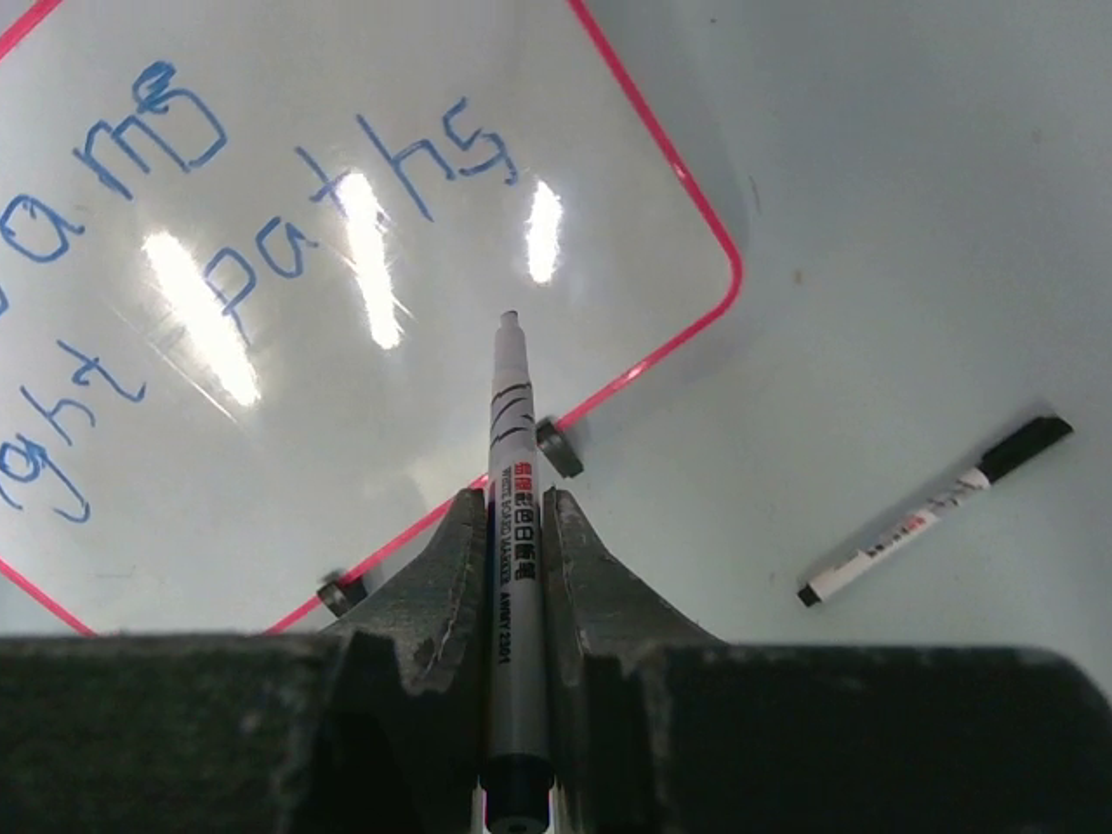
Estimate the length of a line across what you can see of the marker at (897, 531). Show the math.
Physical size ≈ 14.2 cm
Edge pixels: (799, 599), (1060, 420)
Size in pixels = √((1060 − 799)² + (599 − 420)²) = 316 px
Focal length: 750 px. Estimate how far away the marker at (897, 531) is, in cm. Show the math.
Distance from the camera = focal length × physical size / size in pixels = 750 × 14.2 / 316 = 33.7 cm
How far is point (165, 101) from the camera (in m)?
0.33
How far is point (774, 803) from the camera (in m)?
0.03
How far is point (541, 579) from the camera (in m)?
0.12
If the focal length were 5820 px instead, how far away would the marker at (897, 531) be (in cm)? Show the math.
Distance from the camera = focal length × physical size / size in pixels = 5820 × 14.2 / 316 = 261.5 cm
